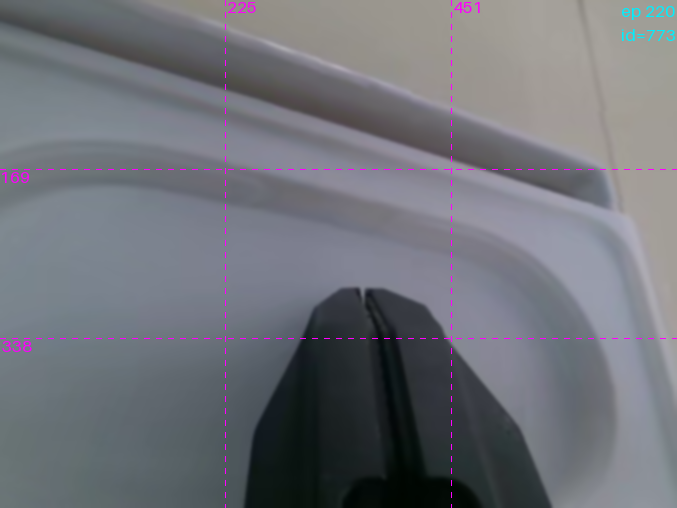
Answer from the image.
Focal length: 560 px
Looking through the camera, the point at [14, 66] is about 8.7 cm away.
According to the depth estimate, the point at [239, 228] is 9.8 cm from the camera.
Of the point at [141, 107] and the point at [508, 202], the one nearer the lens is the point at [141, 107].
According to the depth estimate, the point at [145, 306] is 8.8 cm from the camera.
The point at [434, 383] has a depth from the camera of 6.7 cm.
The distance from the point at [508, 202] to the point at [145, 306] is 8.5 cm.
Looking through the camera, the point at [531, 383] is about 11.8 cm away.
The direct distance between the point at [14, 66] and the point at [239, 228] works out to 4.4 cm.
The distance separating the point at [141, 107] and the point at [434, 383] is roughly 6.5 cm.
